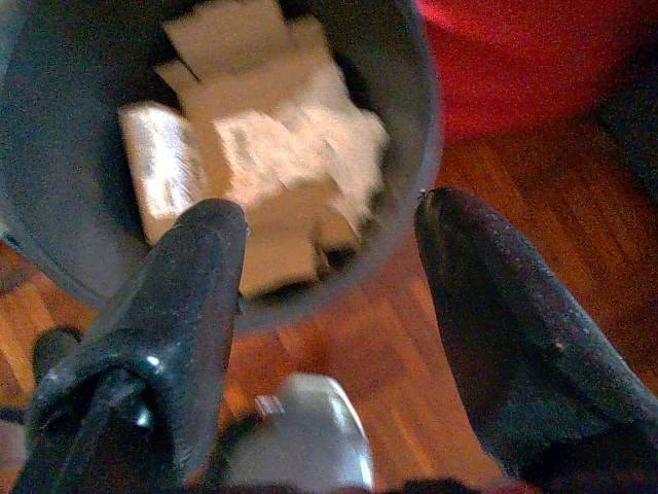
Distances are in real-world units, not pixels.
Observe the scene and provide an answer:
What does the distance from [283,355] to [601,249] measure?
1.681ft

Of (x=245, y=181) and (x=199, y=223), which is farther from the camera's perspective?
(x=245, y=181)

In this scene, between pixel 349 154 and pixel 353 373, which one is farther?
pixel 353 373

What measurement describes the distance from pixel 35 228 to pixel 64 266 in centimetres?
2.9

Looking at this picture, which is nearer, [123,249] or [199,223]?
[199,223]

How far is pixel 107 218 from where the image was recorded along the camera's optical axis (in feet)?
1.156

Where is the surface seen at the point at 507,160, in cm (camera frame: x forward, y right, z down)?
(65.1, 27.8, -12.9)

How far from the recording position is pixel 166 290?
0.061m

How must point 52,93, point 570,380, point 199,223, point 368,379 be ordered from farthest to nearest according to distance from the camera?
point 368,379, point 52,93, point 199,223, point 570,380

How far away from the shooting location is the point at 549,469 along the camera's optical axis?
0.197 ft

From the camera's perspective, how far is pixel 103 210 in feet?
1.154

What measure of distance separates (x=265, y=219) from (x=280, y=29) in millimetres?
159

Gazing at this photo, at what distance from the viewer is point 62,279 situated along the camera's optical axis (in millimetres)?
272

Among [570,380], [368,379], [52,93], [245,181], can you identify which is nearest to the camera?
[570,380]

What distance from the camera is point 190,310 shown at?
61 millimetres

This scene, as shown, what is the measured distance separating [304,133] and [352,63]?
0.236ft

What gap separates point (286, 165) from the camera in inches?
14.78

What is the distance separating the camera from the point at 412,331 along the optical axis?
0.589 meters

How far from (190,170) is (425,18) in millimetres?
238

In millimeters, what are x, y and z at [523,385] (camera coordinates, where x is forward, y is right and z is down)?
(61, 28, 21)

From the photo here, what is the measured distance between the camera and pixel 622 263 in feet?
2.094

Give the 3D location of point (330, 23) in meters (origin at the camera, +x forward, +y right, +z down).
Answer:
(0.322, 0.001, -0.170)

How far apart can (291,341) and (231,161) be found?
0.982 feet
